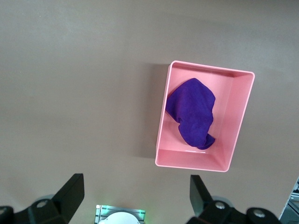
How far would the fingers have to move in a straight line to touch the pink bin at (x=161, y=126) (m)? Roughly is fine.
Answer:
approx. 0.38 meters
